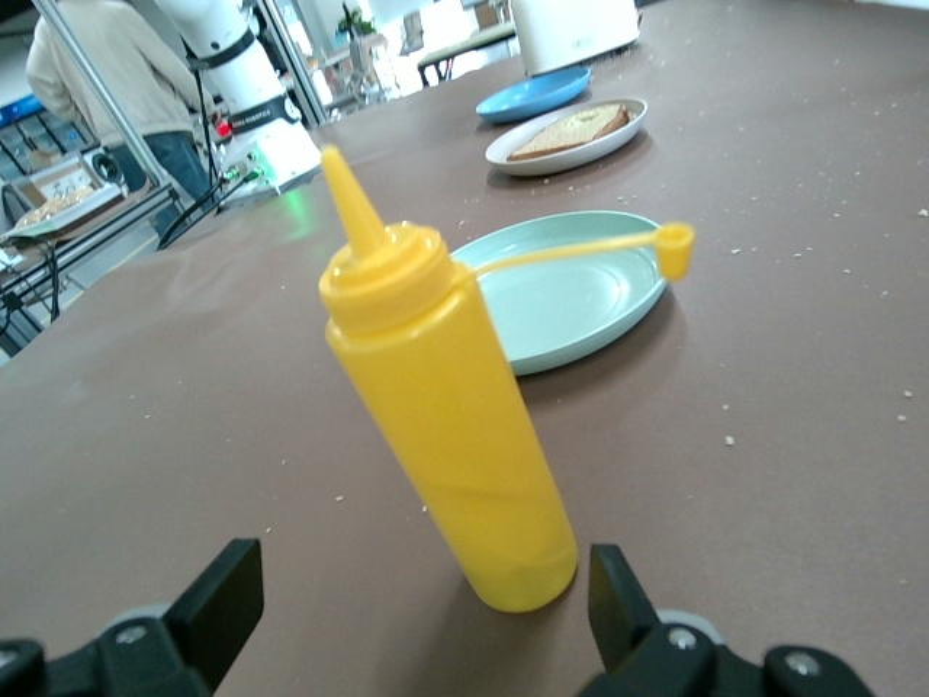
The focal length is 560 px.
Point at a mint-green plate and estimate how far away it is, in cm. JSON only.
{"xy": [559, 311], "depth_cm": 38.5}
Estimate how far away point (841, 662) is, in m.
0.095
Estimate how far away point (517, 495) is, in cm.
19.2
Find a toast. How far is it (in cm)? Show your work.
Position in the image: (582, 127)
Opposite edges: (517, 148), (627, 112)
Apparent span = sqrt((627 - 517)^2 + (148 - 112)^2) = 116 px
Real span: about 13.6 cm
Distance = focal length * real span / apparent span = 560 * 13.6 / 116 = 65.7 cm
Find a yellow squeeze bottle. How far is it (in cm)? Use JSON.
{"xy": [411, 334], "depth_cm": 14.8}
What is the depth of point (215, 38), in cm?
94.9
